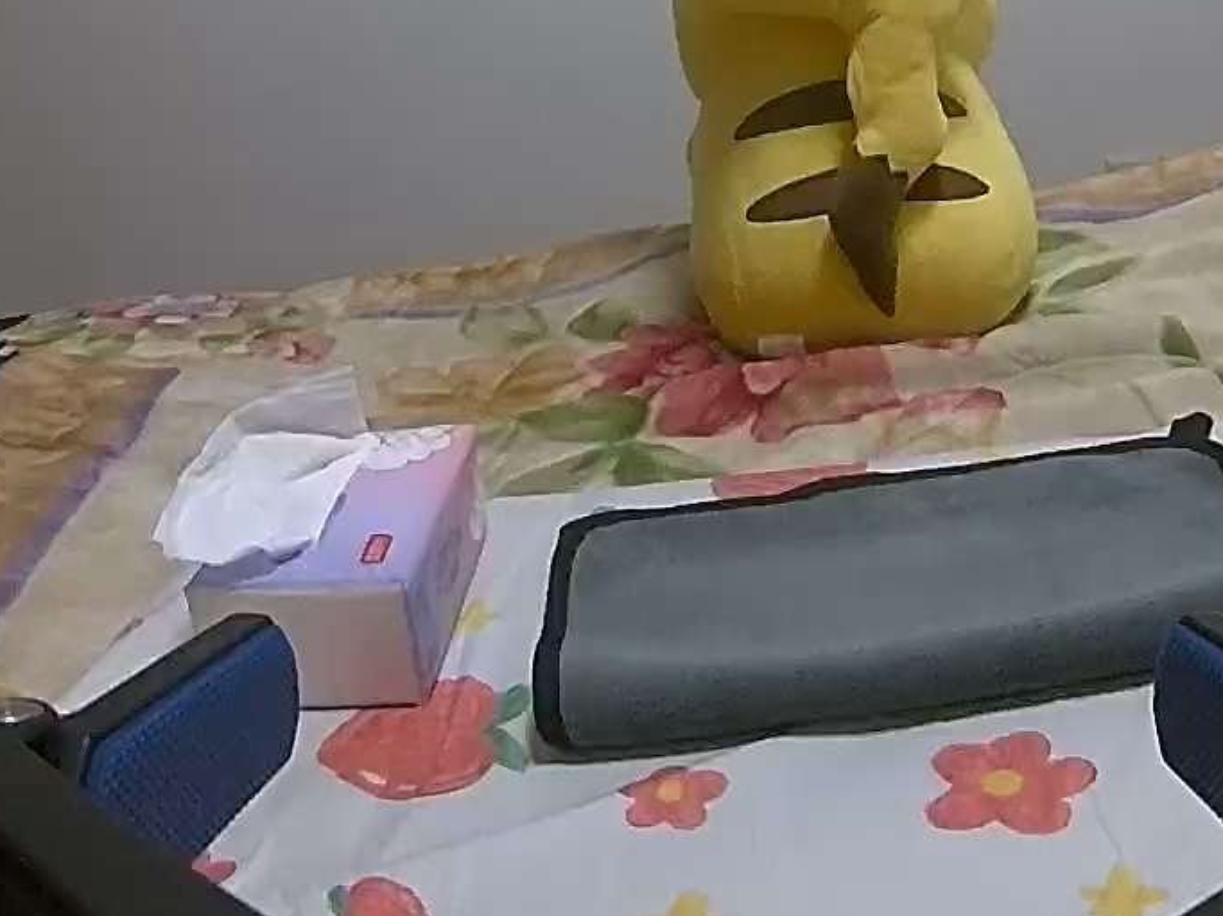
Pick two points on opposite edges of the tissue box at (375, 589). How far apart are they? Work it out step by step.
Actual span ≈ 7.3 cm
Endpoints: (326, 521), (437, 673)
Span in pixels = √((437 - 326)² + (673 - 521)²) = 188 px
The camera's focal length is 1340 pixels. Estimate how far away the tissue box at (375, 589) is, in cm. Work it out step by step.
Depth = focal length × actual span / span in pixels = 1340 × 7.3 / 188 = 52.0 cm
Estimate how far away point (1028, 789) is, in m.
0.402
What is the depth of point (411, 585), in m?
0.482
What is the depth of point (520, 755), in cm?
44.8
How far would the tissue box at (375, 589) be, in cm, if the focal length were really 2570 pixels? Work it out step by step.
Depth = focal length × actual span / span in pixels = 2570 × 7.3 / 188 = 99.8 cm
